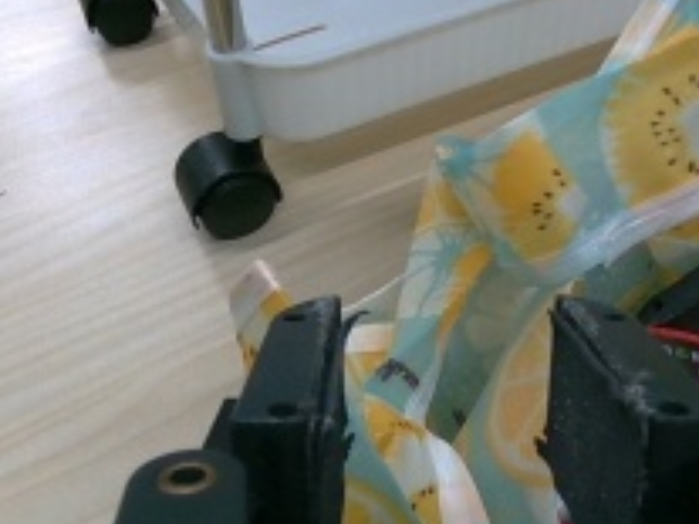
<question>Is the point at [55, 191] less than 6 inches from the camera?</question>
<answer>Nope</answer>
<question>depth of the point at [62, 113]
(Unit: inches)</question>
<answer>~14.2 inches</answer>
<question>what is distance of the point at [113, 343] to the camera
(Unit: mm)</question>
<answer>~268 millimeters</answer>
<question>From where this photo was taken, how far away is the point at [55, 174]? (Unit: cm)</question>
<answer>~33.2 centimeters</answer>
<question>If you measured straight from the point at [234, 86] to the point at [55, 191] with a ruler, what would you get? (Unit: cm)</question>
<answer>~11.3 centimeters</answer>
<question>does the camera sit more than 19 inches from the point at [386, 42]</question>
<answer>Nope</answer>
